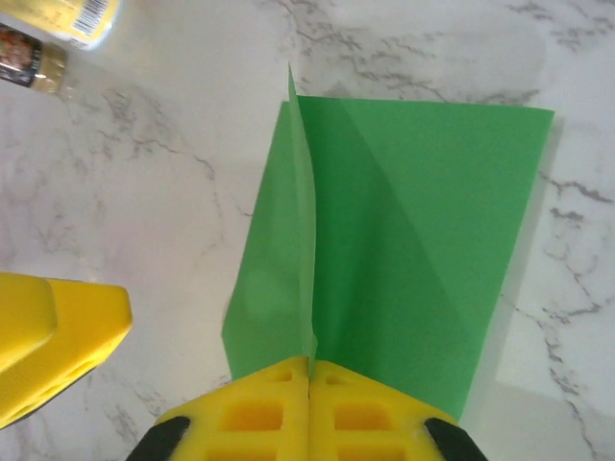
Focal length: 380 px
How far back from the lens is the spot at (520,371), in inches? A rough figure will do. ~4 inches.
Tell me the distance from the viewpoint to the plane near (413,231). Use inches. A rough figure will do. ~4 inches.
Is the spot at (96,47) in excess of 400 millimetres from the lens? No.
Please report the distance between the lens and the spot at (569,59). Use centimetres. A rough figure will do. ~10 centimetres.
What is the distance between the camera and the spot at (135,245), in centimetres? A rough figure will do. ~20 centimetres.
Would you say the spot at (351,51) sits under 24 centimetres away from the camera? Yes.
